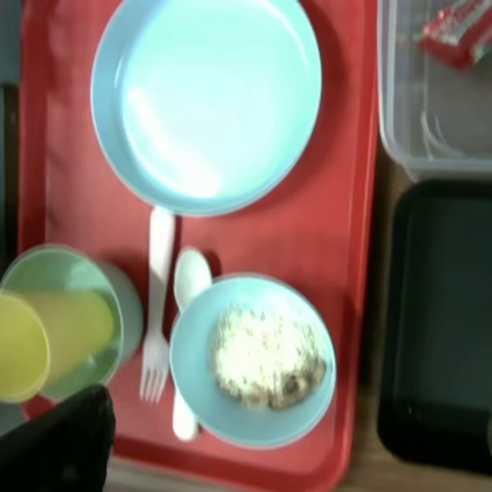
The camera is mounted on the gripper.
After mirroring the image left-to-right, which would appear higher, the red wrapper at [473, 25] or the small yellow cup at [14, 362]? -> the red wrapper
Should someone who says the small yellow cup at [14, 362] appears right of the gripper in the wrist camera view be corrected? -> yes
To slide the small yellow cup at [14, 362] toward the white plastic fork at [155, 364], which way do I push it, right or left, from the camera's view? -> right
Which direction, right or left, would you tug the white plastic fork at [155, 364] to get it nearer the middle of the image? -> right
